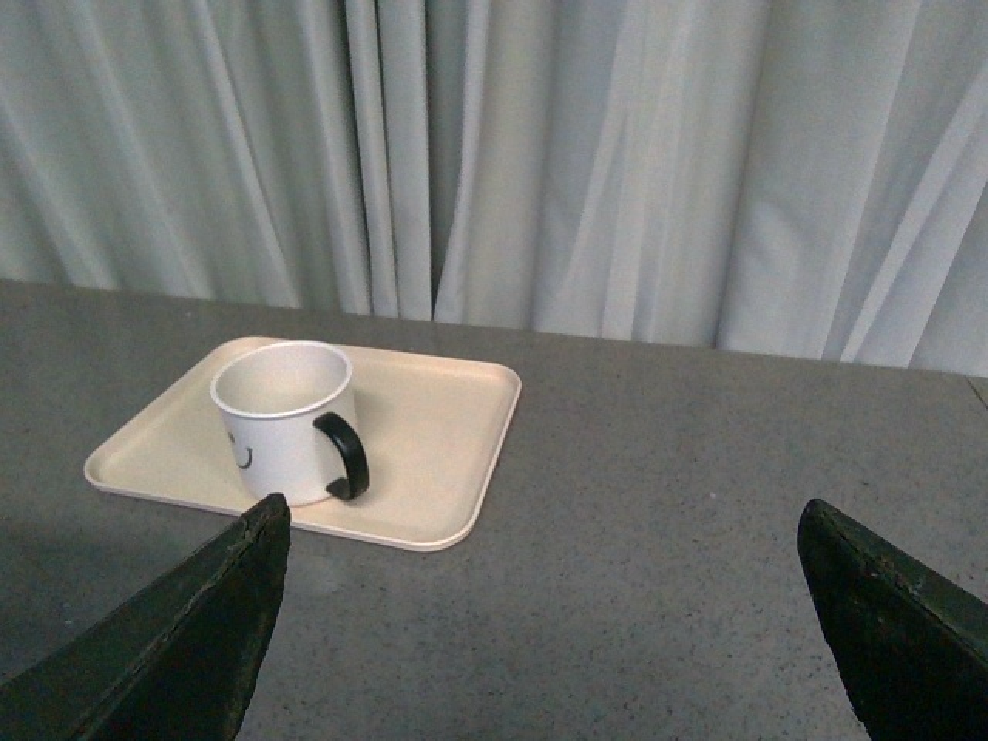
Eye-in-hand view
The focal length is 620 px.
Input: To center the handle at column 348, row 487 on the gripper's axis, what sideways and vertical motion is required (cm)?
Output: left: 10.9 cm; down: 20.7 cm
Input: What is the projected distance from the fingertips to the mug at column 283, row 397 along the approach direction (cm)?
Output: approximately 31.6 cm
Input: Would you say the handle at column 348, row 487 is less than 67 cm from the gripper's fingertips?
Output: yes
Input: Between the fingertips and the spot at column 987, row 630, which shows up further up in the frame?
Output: the fingertips
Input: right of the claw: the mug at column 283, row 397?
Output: no
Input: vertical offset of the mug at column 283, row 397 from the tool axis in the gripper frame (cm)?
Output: down: 17.4 cm
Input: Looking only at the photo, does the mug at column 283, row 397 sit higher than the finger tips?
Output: yes
